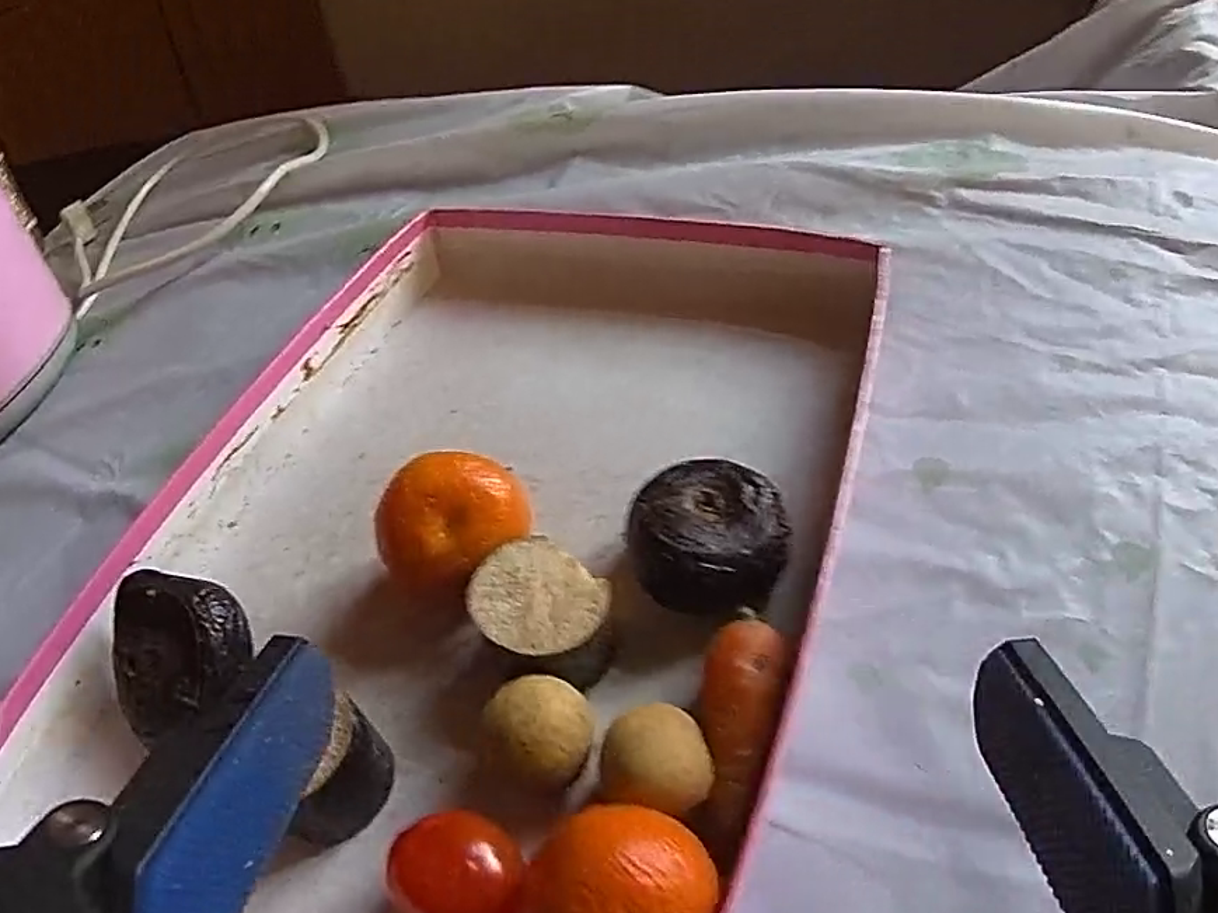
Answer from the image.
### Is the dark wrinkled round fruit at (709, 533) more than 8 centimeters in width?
nope

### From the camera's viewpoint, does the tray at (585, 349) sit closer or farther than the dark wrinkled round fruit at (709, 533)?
farther

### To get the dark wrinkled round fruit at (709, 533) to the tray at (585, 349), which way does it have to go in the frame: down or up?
up

